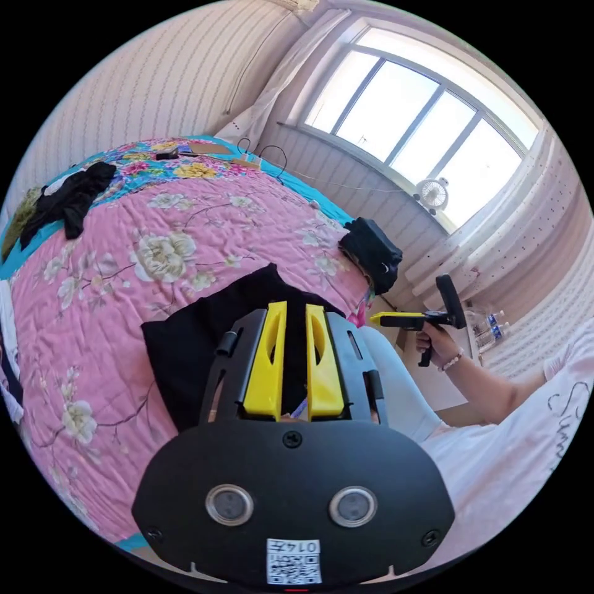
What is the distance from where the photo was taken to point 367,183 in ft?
3.934

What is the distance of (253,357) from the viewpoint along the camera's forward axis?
0.079 metres

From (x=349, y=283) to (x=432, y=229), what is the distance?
1.182 m

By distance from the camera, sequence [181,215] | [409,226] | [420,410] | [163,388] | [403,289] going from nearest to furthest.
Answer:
[163,388]
[420,410]
[181,215]
[409,226]
[403,289]

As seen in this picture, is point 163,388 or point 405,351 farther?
point 405,351

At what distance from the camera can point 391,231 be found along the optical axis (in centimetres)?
130.1

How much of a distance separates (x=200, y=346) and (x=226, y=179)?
2.581 feet

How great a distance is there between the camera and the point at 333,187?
1.376m

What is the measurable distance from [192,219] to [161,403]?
0.481 m

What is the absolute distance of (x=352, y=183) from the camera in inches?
49.76

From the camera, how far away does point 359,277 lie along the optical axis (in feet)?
1.994

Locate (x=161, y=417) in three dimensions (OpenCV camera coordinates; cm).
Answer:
(-21.6, 17.9, 18.4)

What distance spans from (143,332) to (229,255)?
27.2 centimetres

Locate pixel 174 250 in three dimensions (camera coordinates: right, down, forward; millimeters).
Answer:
(-313, -133, 358)

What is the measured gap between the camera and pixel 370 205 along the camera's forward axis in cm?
128.7

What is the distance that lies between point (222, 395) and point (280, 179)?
1133 mm

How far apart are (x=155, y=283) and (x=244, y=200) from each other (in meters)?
0.469

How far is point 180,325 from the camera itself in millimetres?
275

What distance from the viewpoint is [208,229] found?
1.443ft

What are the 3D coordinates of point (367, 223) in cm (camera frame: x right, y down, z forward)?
(24.9, -29.4, 56.9)

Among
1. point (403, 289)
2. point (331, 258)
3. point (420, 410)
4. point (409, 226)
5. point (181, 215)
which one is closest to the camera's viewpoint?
point (420, 410)

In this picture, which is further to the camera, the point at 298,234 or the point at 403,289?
the point at 403,289

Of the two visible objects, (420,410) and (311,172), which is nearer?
(420,410)
